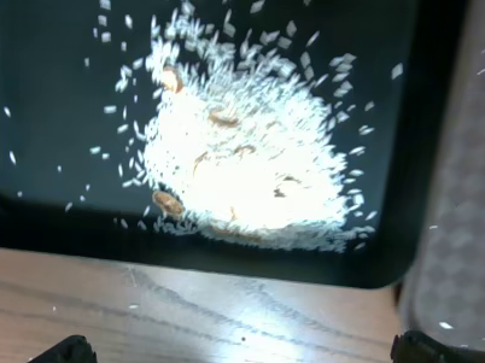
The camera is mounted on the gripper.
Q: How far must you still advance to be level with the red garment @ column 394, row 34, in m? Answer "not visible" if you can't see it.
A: not visible
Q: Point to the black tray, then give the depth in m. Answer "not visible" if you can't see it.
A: column 42, row 70, 0.235 meters
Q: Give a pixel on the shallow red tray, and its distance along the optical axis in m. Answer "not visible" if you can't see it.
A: not visible
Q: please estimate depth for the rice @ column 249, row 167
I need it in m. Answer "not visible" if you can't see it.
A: 0.236 meters
